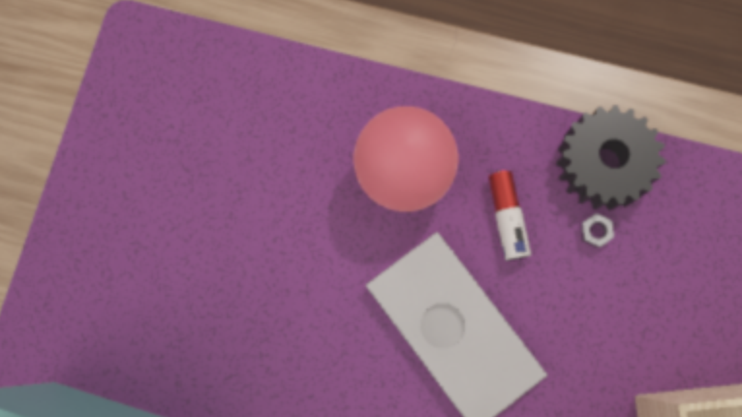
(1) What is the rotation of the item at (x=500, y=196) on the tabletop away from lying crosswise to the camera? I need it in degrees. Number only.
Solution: 80
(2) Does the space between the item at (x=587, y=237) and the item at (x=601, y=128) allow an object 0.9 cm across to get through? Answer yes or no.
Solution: no
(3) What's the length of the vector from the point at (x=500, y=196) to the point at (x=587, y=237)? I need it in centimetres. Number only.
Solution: 5.5
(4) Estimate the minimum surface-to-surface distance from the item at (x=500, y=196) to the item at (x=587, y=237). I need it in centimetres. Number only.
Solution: 3.2
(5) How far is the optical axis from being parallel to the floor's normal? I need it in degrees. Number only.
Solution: 12
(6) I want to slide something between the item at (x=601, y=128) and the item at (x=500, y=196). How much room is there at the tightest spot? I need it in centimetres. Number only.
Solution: 2.7
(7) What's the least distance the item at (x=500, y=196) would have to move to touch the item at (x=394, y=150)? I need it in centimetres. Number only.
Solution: 2.3
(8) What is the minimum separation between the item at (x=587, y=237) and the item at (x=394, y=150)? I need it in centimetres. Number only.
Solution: 7.9
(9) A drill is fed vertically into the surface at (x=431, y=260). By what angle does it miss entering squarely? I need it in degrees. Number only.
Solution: 0
